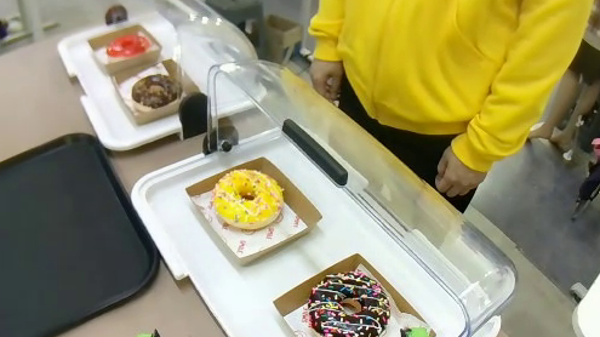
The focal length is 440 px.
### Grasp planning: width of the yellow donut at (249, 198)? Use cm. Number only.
9.1

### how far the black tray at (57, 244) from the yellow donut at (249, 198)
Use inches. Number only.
10.8

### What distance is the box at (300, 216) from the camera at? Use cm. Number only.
59.6

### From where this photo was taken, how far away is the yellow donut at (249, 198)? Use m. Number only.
0.586

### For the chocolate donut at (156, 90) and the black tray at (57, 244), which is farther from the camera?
chocolate donut

